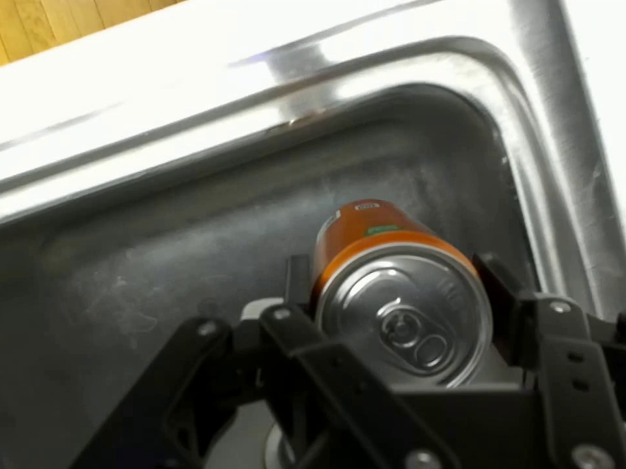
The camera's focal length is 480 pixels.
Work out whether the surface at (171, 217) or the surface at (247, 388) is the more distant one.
the surface at (171, 217)
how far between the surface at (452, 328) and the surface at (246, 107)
7 inches
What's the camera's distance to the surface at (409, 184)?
14 inches
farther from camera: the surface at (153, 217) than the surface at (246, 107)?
yes
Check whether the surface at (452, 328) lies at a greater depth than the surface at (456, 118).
no
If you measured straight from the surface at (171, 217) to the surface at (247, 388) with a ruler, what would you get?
12 inches
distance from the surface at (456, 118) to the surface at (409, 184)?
3 inches
